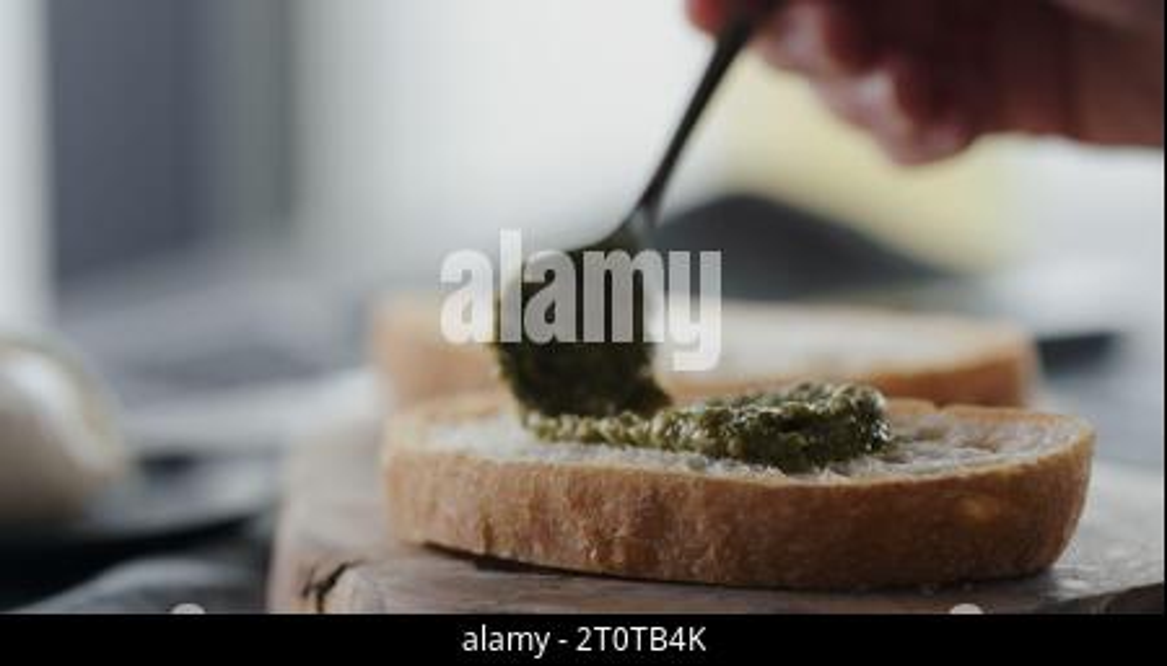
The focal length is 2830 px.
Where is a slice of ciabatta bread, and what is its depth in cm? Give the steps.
Position in the image: (748, 509)
Opposite edges: (390, 493), (1080, 509)
Span in the image = √((1080 - 390)² + (509 - 493)²) = 690 px
Actual span ≈ 11.3 cm
Depth = focal length · actual span / span in the image = 2830 · 11.3 / 690 = 46.3 cm
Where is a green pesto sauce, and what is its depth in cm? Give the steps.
Position in the image: (647, 415)
Opposite edges: (501, 369), (885, 441)
Span in the image = √((885 - 501)² + (441 - 369)²) = 391 px
Actual span ≈ 6.6 cm
Depth = focal length · actual span / span in the image = 2830 · 6.6 / 391 = 47.8 cm
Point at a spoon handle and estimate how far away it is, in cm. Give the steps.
Position in the image: (696, 110)
Opposite edges: (641, 216), (748, 14)
Span in the image = √((748 - 641)² + (216 - 14)²) = 229 px
Actual span ≈ 4.6 cm
Depth = focal length · actual span / span in the image = 2830 · 4.6 / 229 = 56.8 cm
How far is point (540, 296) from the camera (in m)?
0.51
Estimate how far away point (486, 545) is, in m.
0.48
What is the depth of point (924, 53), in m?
0.65
